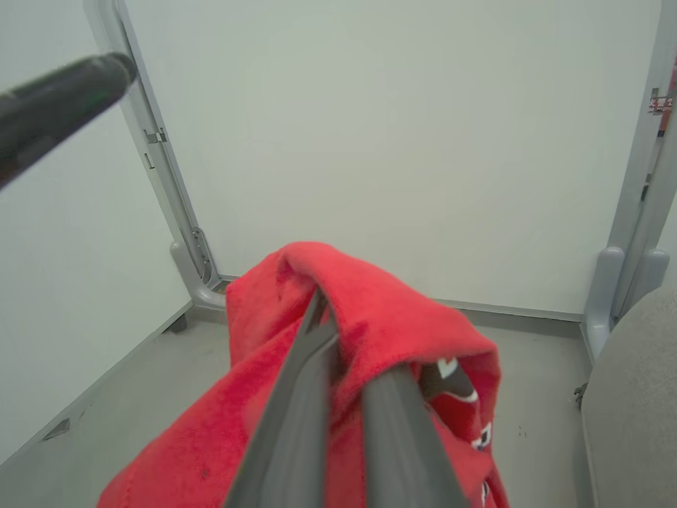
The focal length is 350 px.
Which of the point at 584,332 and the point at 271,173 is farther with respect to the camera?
the point at 271,173

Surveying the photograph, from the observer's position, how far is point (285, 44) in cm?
63.2

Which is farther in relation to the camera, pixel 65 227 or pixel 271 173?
pixel 271 173

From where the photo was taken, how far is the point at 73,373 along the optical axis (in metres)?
0.641

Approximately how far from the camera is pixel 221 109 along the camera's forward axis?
744 millimetres

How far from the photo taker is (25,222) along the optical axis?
0.551 meters

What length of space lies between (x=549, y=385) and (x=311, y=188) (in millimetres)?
606

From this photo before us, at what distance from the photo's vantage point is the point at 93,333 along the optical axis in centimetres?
67.1

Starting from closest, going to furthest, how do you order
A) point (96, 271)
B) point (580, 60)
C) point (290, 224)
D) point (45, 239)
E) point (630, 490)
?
point (630, 490)
point (580, 60)
point (45, 239)
point (96, 271)
point (290, 224)

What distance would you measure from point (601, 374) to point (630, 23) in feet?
1.562

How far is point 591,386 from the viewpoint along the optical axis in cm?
45.6

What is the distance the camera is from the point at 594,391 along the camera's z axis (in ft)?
1.427

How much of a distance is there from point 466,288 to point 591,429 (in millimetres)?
356

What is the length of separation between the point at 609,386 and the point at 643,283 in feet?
1.046

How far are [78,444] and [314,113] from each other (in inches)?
31.71

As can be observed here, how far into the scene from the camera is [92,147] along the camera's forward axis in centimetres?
63.9

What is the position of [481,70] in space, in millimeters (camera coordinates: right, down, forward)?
(229, -295, 549)

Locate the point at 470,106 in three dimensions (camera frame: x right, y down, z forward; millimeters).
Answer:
(222, -248, 578)

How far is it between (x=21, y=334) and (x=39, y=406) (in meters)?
0.140

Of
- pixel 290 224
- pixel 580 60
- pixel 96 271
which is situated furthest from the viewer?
pixel 290 224

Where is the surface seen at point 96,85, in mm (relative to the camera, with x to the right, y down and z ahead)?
(-63, -44, 87)

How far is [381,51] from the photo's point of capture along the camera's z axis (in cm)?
58.5

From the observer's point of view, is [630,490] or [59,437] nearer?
[630,490]
